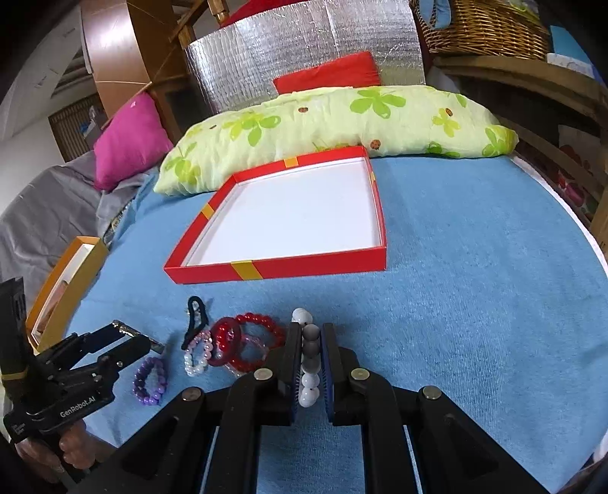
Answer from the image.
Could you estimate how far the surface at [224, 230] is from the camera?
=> Approximately 32.6 cm
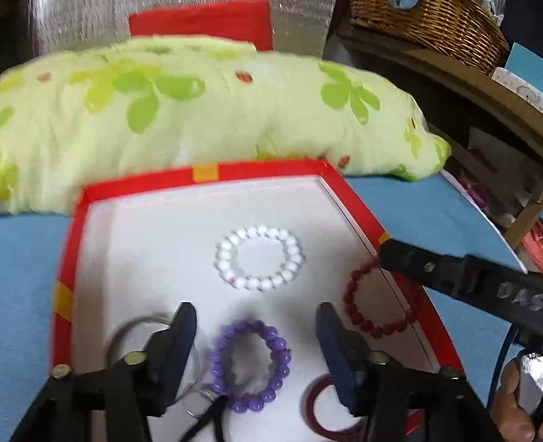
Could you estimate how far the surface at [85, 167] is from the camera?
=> Approximately 18.8 cm
